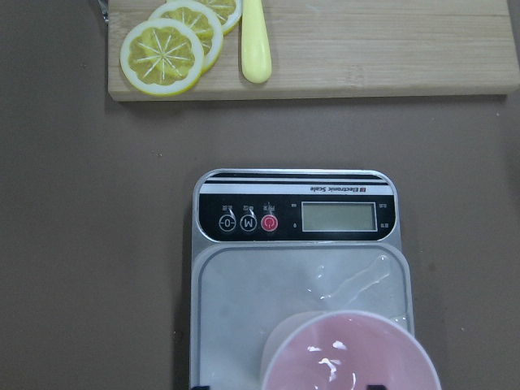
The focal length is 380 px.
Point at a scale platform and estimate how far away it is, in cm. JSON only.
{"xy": [244, 301], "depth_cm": 23.5}
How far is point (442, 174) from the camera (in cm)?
30.6
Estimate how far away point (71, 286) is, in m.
0.262
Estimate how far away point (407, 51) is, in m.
0.304
